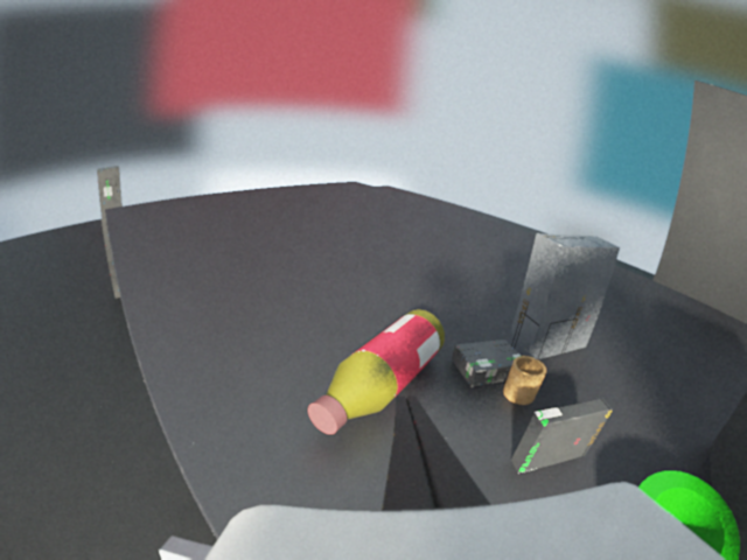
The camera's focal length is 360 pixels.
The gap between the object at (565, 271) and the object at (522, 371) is 48 mm.
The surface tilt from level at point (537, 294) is 90°.
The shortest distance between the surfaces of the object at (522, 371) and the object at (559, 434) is 67 mm.
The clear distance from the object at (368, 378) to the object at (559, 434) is 119 mm.
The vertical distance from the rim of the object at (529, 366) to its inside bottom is 36 mm.
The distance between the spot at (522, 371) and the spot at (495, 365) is 39 mm.
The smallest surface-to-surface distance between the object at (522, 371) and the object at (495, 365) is 5 mm.
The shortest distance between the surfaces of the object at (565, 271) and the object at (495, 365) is 22 mm.
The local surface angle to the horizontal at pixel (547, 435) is 90°.
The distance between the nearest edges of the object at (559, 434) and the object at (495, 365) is 103 mm.
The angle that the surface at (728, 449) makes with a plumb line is 0°.
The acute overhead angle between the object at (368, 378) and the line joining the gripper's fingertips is 57°.
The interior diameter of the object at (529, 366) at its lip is 31 mm.
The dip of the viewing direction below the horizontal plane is 24°.
